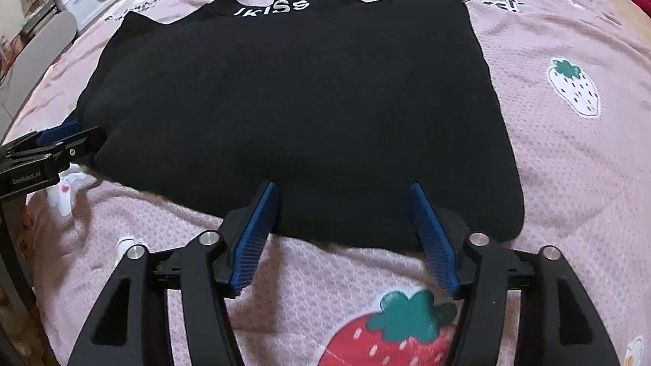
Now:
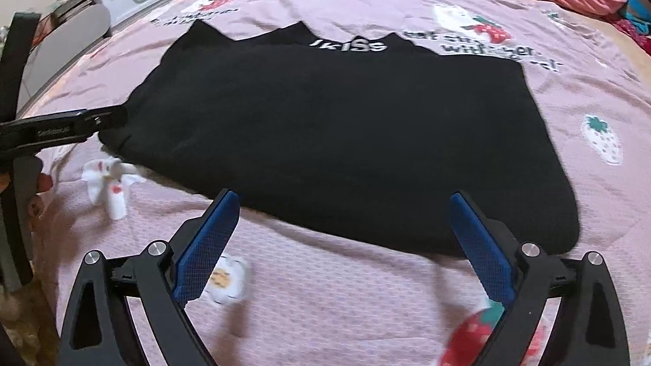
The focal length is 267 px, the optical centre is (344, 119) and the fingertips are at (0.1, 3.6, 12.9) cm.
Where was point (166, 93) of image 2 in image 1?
[100, 89]
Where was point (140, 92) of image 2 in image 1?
[84, 96]
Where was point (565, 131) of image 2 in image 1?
[523, 78]
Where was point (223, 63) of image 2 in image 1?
[151, 51]
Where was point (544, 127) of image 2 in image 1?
[487, 72]
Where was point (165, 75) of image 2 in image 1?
[100, 74]
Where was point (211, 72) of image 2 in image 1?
[138, 61]
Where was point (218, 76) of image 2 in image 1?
[144, 64]
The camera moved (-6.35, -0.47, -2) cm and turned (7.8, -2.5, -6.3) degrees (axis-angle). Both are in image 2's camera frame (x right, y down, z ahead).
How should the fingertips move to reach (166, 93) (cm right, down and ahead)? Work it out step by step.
Same point in image 1: (100, 89)
Lens distortion: too large to triangulate
Estimated depth ≈ 23.1 cm
Right of the camera ≈ -18.4 cm
Down from the camera ≈ -2.8 cm
From the fingertips = (right, down, depth) − fingertips = (-18.4, -2.8, 23.1) − (0.1, 3.6, 12.9) = (-18.5, -6.4, 10.2) cm
Between the fingers? no
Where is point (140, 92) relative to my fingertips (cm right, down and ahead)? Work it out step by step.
Same point in image 1: (84, 96)
Lens distortion: too large to triangulate
Estimated depth ≈ 23.5 cm
Right of the camera ≈ -22.9 cm
Down from the camera ≈ -3.1 cm
From the fingertips = (right, down, depth) − fingertips = (-22.9, -3.1, 23.5) − (0.1, 3.6, 12.9) = (-23.0, -6.7, 10.6) cm
Between the fingers? no
